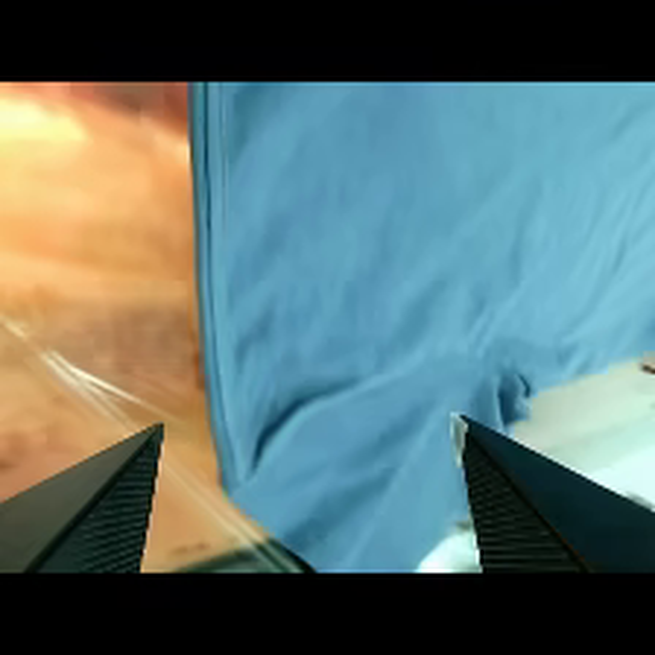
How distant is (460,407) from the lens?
1.486 ft

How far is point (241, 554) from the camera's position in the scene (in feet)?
1.178

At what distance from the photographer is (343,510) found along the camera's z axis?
0.406m

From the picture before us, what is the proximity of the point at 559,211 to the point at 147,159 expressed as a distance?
0.294 metres

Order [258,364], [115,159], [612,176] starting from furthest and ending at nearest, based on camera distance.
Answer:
1. [612,176]
2. [258,364]
3. [115,159]

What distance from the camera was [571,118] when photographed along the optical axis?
39.8 cm

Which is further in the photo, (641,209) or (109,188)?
(641,209)

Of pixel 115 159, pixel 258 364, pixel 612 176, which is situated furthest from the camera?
pixel 612 176

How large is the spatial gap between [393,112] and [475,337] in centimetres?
17.3

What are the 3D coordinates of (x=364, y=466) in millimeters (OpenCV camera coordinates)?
(33, 73, 403)

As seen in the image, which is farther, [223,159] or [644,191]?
[644,191]

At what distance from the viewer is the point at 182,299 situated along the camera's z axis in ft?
0.873

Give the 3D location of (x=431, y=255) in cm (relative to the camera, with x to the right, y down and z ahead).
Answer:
(6.4, -4.3, 36.1)

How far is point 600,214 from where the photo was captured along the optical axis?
0.477 meters

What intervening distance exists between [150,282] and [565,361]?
38.6cm

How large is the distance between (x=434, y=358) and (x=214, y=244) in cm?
18.1

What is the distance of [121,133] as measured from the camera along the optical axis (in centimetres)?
22.1

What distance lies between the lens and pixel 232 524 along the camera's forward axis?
34.5cm

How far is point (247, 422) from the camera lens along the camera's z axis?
31.7 centimetres

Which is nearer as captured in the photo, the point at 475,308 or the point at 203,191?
the point at 203,191

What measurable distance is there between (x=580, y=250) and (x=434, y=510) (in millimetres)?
204

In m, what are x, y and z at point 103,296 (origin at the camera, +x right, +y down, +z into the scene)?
(-0.070, -0.014, 0.243)

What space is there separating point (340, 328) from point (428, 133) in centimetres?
9.9
